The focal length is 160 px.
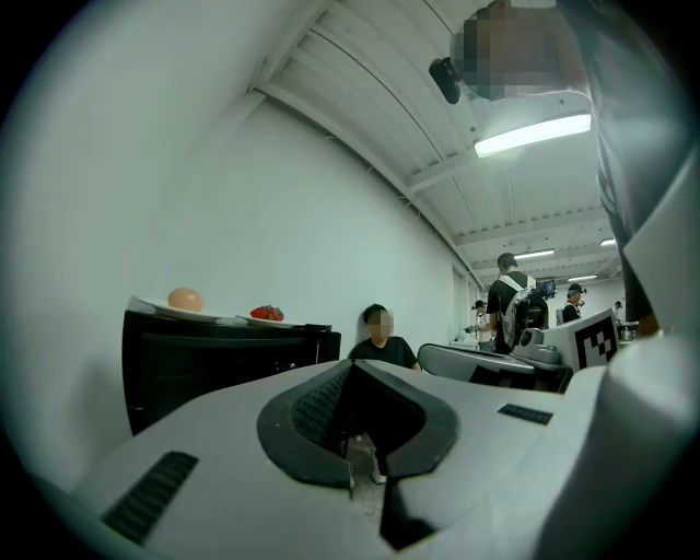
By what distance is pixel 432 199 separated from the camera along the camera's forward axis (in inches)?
83.12

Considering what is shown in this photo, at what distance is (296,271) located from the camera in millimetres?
1036

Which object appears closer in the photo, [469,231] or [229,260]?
[229,260]

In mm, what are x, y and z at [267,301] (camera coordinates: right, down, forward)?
(-486, 131, 898)

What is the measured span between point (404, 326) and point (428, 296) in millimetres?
714

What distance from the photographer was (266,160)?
92.9 cm

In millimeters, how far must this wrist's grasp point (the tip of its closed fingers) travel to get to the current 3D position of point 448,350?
77

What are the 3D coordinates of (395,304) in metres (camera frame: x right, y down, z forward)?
(0.460, 0.267, 1.662)

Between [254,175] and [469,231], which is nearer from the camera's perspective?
[254,175]

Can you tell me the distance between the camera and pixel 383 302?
154.2 centimetres

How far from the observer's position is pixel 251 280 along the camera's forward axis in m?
0.851

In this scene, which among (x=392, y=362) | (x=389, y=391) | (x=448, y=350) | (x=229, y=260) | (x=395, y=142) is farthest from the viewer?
(x=395, y=142)

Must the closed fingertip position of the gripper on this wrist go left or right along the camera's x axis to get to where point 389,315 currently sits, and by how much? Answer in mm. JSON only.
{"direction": "right", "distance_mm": 291}

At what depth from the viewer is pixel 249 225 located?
86.1 centimetres

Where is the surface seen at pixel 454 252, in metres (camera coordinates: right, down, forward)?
(2.232, -0.577, 3.201)

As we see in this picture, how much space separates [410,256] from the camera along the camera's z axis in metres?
1.956

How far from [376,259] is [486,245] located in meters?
2.968

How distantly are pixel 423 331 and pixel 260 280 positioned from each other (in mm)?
1982

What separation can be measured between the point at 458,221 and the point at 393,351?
251.6 centimetres

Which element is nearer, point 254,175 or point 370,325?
point 254,175

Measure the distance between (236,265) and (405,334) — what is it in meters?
1.684

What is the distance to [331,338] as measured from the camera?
0.391 metres

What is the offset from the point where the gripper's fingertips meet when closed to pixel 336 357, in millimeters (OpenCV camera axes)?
(-44, 143, 280)

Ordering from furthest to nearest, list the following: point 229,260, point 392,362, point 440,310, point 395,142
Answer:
point 440,310 > point 395,142 > point 392,362 > point 229,260

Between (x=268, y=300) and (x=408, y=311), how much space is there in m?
1.475

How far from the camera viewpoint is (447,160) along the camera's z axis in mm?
1421

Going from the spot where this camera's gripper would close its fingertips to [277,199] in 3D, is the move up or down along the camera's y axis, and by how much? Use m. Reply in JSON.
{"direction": "up", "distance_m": 0.578}
